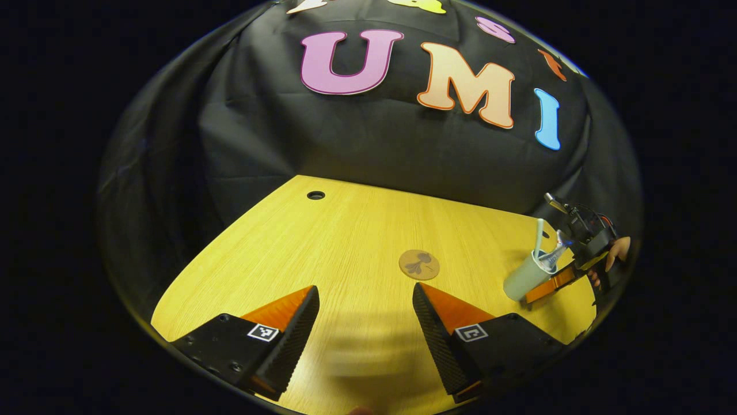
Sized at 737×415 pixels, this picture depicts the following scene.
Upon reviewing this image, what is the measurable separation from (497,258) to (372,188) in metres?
0.465

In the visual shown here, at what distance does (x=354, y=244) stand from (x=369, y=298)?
14.3cm

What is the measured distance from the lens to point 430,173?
587 millimetres

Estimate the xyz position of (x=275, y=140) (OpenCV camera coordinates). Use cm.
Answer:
(-32.7, -28.1, 55.0)

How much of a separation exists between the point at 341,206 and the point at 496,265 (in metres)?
0.443

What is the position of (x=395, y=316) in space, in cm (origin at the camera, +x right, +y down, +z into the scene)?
(4.3, 18.5, 23.9)

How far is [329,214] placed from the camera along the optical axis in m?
0.463

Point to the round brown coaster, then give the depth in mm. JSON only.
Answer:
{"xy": [419, 264], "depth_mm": 340}

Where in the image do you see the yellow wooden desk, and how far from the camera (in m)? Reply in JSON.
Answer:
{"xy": [323, 248], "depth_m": 0.356}

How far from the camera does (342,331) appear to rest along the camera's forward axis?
0.684 feet

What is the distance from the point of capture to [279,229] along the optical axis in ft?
1.255

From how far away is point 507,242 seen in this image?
1.409 ft

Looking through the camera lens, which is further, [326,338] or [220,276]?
[220,276]

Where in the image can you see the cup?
(523, 279)

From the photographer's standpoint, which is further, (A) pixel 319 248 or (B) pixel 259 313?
(A) pixel 319 248

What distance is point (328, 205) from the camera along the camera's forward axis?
499 millimetres

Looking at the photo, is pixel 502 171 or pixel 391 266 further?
pixel 502 171

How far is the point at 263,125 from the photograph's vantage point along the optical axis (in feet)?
1.672

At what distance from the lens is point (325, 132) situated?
536 mm

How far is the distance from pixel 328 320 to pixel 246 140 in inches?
26.68
